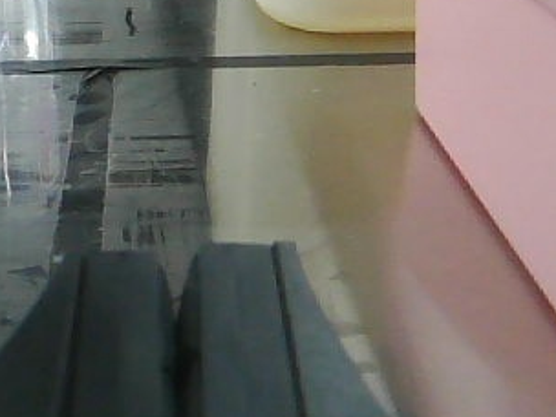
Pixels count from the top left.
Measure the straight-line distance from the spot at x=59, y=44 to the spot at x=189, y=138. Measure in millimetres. 132 millimetres.
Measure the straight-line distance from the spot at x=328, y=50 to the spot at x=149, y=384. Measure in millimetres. 382 millimetres.
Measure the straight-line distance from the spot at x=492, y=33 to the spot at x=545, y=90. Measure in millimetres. 39 millimetres.
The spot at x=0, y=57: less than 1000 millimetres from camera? Yes.
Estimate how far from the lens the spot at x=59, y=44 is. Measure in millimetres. 455 millimetres.
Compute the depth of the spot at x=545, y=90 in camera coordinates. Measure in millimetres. 257 millimetres.
